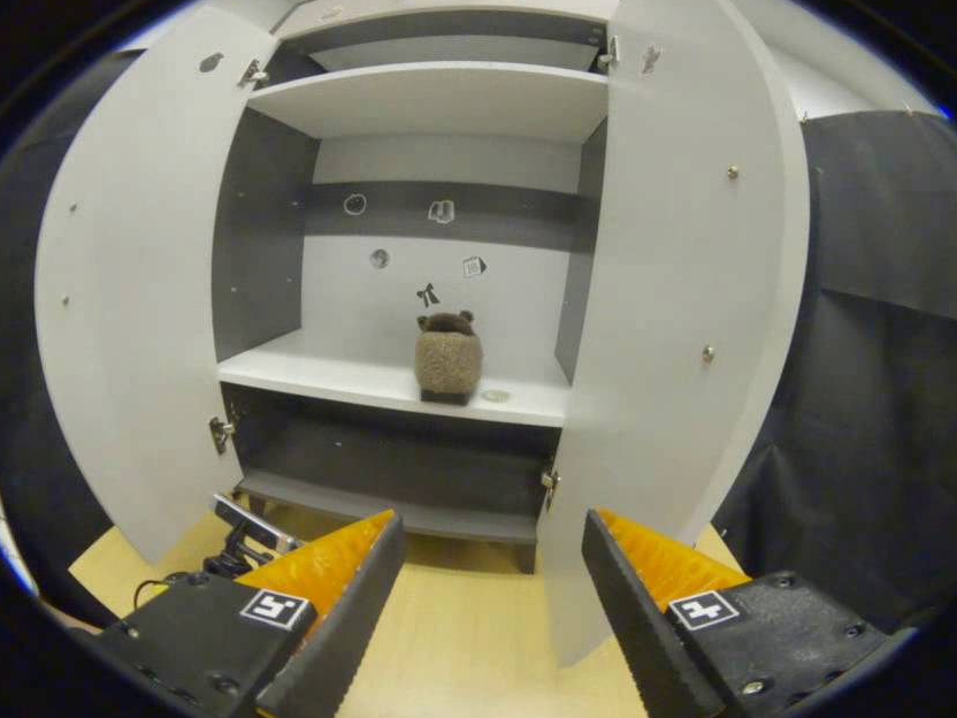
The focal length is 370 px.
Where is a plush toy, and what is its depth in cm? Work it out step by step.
Location: (450, 352)
Opposite edges: (415, 357), (482, 357)
Size in pixels = 482 - 415 = 67 px
Physical size ≈ 7.3 cm
Distance from the camera = focal length · physical size / size in pixels = 370 · 7.3 / 67 = 40.3 cm
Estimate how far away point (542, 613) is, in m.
0.417
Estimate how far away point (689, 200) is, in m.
0.160
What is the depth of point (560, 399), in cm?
44.8
